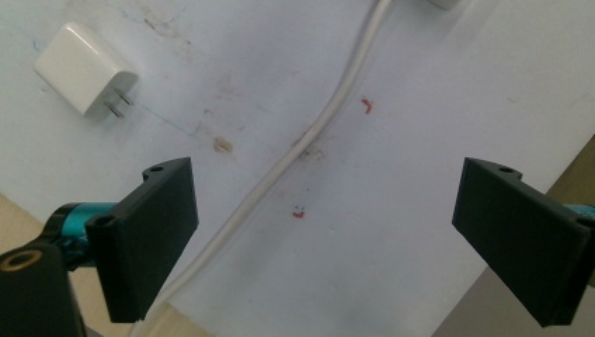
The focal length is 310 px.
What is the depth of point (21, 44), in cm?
23.7
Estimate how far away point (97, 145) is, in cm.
24.3
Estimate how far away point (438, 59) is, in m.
0.215
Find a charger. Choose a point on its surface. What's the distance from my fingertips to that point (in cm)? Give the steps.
Where the fingertips would meet: pixel (323, 188), depth ≈ 11.4 cm
Charger: pixel (83, 68), depth ≈ 20.9 cm
Forward = object depth − fingertip depth = 20.9 − 11.4 = 9.5 cm
Right of the fingertips ≈ -15.8 cm
Down from the fingertips ≈ -7.7 cm
Total distance = √(forward² + right² + down²) = √(9.5² + (-15.8)² + (-7.7)²) = 20.0 cm
